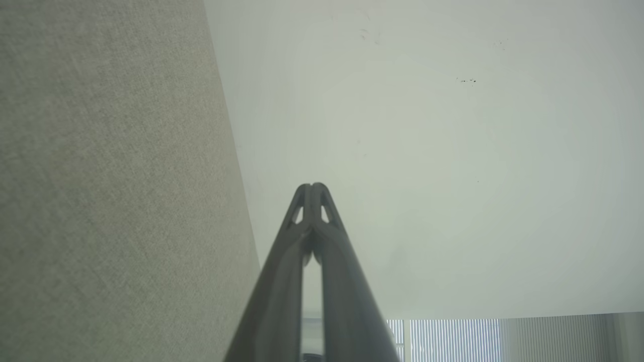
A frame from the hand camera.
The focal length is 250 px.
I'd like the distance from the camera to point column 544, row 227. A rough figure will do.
That's 83 cm.
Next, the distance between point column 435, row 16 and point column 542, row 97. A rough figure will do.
Estimated: 35 cm.
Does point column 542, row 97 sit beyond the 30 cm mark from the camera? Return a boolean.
true
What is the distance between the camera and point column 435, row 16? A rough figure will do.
I'd estimate 50 cm.
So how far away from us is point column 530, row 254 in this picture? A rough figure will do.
91 cm from the camera.
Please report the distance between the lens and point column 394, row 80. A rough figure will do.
57 cm.
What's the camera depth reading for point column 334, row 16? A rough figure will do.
Maybe 50 cm.
